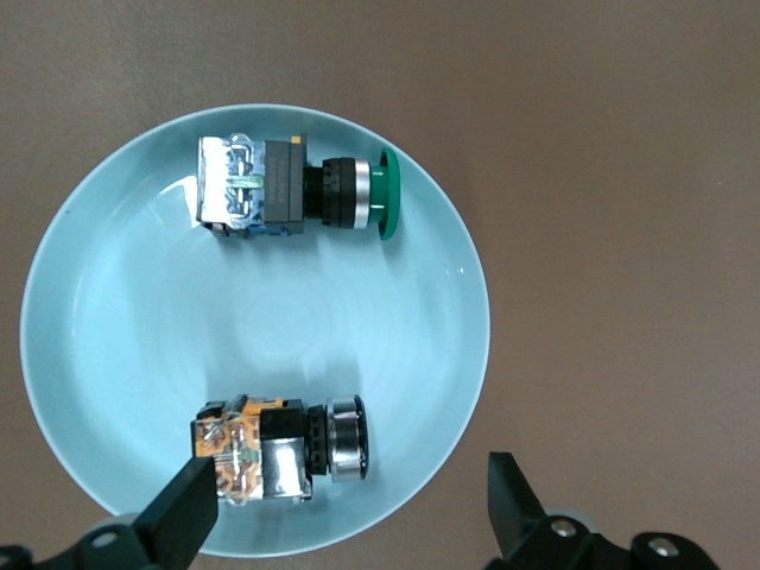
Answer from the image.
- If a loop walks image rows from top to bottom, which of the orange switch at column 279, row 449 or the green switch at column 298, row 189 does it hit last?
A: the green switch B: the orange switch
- B
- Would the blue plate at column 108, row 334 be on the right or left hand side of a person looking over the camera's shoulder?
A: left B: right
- A
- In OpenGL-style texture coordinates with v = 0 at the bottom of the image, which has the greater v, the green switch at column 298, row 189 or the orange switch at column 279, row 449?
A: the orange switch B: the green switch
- B
